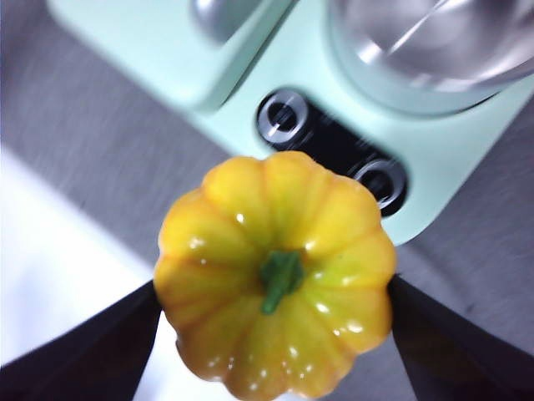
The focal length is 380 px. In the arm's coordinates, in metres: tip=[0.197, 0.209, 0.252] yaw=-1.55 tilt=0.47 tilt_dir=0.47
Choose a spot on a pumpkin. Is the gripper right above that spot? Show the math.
Pumpkin: at (274, 271)
Going straight down, the gripper lands at: (276, 289)
Gap right in the picture ≈ 0.004 m
Gap up in the picture ≈ 0.009 m
Picture right, in the arm's axes = (cos(yaw), sin(yaw)) = (cos(-1.55), sin(-1.55)) = (0.021, -1.000)
Picture up, in the arm's axes = (-sin(yaw), cos(yaw)) = (1.000, 0.021)
Move = gap right · picture right + gap up · picture up = 0.004 · (0.021, -1.000) + 0.009 · (1.000, 0.021) = (0.009, -0.004) m
Target = tip + move = (0.197, 0.209) + (0.009, -0.004) = (0.206, 0.205) m
Distance to move = √(0.009² + (-0.004)²) = 0.010 m
Lined up (within 0.02 m)? 0.010 < 0.02, so yes
